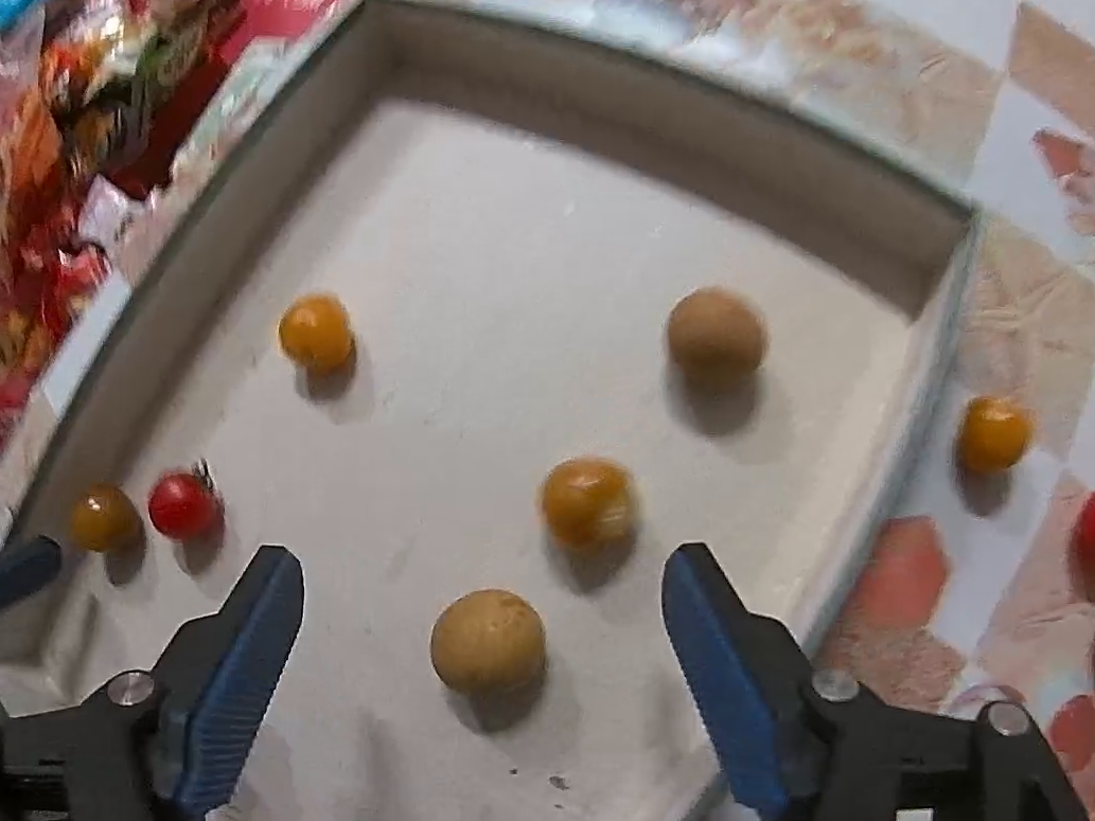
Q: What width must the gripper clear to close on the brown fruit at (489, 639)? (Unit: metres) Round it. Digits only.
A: 0.03
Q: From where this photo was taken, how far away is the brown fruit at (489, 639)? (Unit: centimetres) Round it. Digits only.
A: 14
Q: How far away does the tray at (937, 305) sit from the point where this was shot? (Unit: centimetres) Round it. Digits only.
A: 14
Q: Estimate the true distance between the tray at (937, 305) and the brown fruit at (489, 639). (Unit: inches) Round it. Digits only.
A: 5
